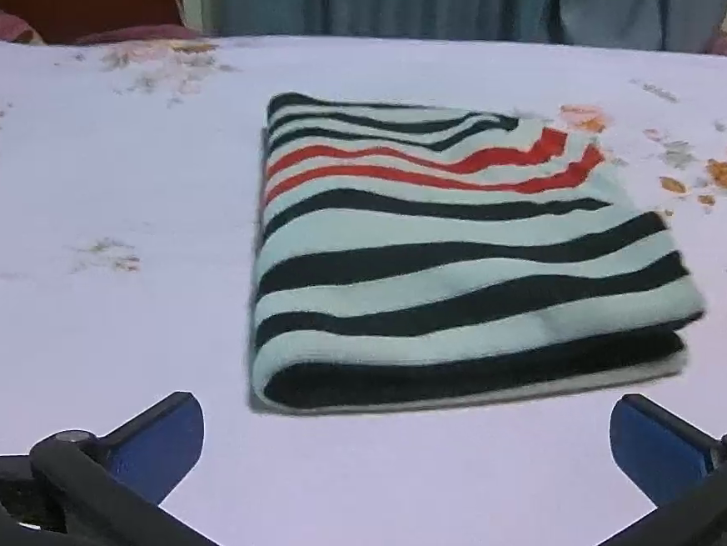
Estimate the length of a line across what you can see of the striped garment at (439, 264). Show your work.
True span ≈ 23.3 cm
Edge pixels: (254, 251), (695, 283)
Apparent span = √((695 − 254)² + (283 − 251)²) = 442 px
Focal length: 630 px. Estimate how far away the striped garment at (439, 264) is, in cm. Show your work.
Depth = focal length × true span / apparent span = 630 × 23.3 / 442 = 33.2 cm
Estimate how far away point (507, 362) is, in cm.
29.1
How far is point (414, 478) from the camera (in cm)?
25.6
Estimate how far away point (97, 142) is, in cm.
48.2
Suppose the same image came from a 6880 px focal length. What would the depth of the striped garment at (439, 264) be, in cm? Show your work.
Depth = focal length × true span / apparent span = 6880 × 23.3 / 442 = 362.7 cm
